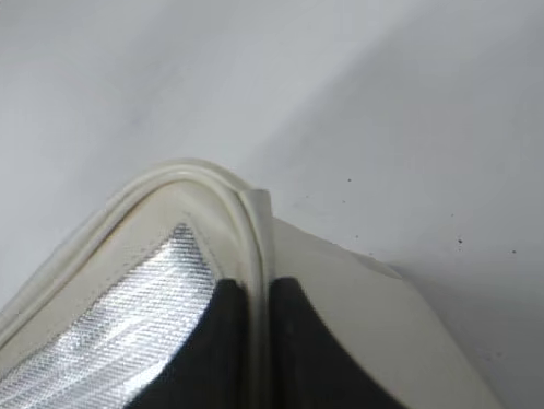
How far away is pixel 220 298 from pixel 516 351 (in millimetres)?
165

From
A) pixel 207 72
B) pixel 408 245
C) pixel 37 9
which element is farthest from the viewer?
pixel 37 9

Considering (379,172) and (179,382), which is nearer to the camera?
(179,382)

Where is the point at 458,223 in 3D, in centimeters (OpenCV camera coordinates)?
(8.4, 0.9, 24.2)

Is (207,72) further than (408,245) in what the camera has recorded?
Yes

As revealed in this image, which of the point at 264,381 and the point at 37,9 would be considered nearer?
the point at 264,381

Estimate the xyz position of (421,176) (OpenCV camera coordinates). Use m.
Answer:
(0.071, -0.013, 0.257)

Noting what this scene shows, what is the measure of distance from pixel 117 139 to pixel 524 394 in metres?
0.30

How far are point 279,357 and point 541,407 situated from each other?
0.551 feet

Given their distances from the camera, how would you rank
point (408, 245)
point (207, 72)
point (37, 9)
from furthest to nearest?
point (37, 9) → point (207, 72) → point (408, 245)

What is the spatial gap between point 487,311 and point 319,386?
175 millimetres

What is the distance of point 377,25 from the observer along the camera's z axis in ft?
0.95

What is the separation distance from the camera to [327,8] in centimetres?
31.3

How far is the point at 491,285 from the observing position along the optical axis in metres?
0.23

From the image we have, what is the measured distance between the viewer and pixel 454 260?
239 millimetres

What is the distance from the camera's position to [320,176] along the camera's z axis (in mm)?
287

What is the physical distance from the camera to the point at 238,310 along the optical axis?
0.10 metres

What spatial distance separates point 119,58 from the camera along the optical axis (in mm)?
414

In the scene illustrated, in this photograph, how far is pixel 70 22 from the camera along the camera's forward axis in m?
0.47

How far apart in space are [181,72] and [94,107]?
89 mm

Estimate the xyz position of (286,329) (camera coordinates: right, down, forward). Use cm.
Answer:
(0.3, 2.2, 9.2)

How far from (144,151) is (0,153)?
18.5cm

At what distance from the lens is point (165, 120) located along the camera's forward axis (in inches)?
14.38
